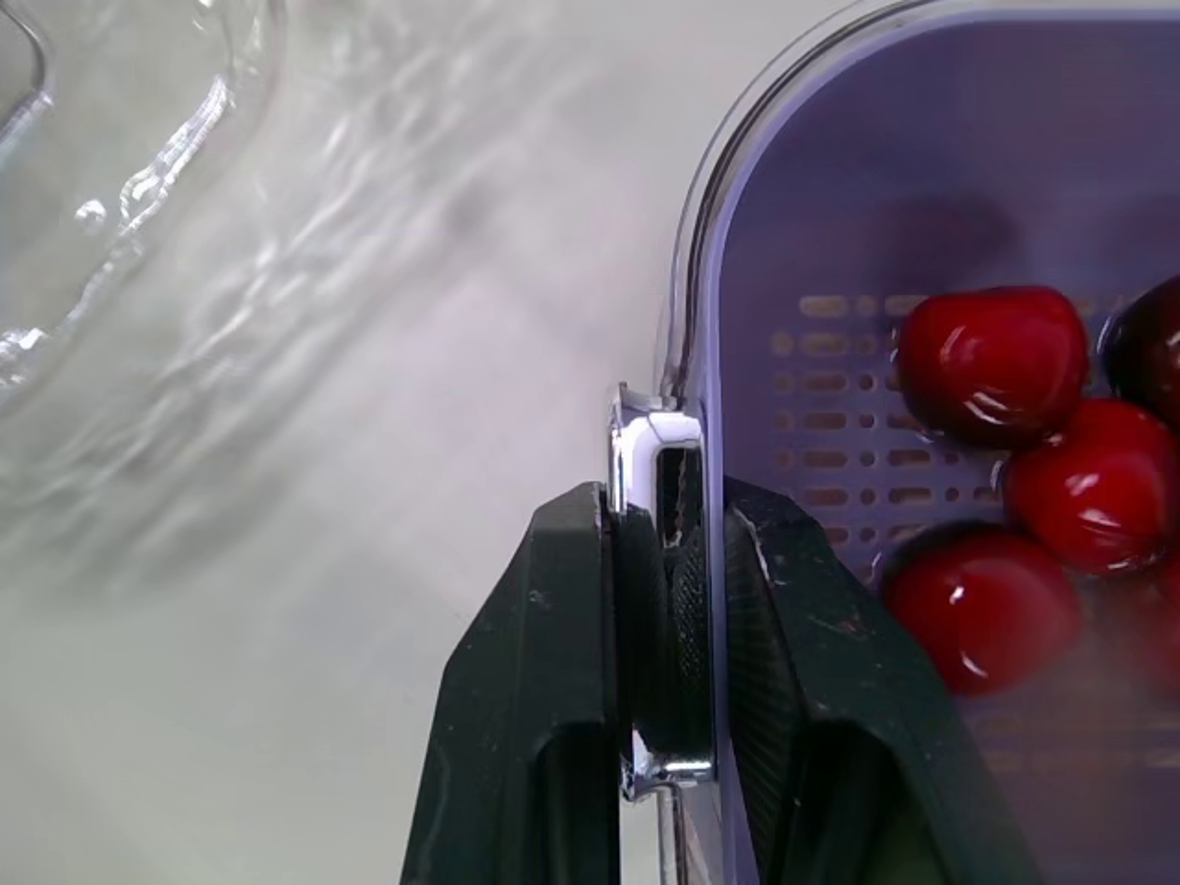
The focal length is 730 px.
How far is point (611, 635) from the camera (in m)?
0.07
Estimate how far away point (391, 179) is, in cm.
16.6
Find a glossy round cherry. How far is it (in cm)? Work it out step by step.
Pixel: (992, 360)
Endpoints: (992, 290), (992, 447)
Size in the image = 447 - 290 = 157 px
Physical size ~ 2.9 cm
Distance from the camera = focal length * physical size / size in the image = 730 * 2.9 / 157 = 13.5 cm
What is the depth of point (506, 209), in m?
0.17
